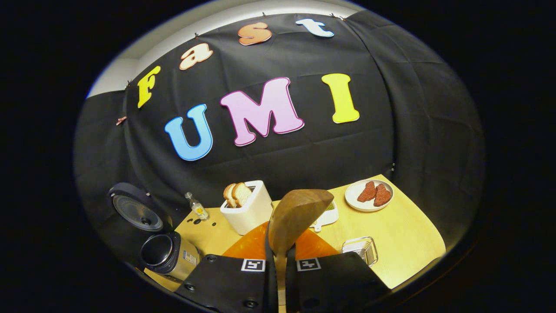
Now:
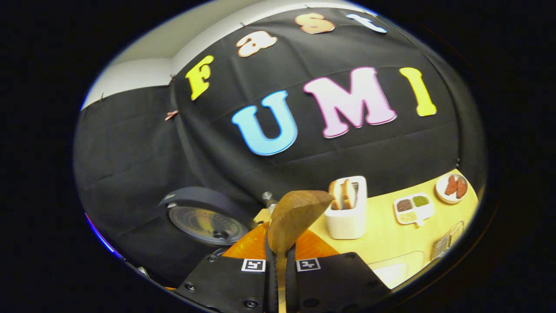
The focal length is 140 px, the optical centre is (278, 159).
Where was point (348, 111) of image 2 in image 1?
[255, 122]
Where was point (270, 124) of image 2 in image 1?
[193, 133]
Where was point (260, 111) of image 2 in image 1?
[185, 122]
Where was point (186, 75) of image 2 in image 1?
[138, 83]
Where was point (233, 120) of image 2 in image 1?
[166, 129]
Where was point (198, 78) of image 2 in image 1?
[145, 87]
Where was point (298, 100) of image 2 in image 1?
[215, 112]
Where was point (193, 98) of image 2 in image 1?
[138, 106]
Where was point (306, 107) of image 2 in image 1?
[221, 118]
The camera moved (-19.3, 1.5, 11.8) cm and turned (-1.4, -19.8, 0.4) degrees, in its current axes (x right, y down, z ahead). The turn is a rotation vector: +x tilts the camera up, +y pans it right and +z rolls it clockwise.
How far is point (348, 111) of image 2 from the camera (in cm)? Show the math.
Match in image 1: (255, 122)
Lens distortion: too large to triangulate
Depth ≈ 51.8 cm
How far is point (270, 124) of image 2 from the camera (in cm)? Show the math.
Match in image 1: (193, 133)
Lens distortion: too large to triangulate
Depth ≈ 64.9 cm
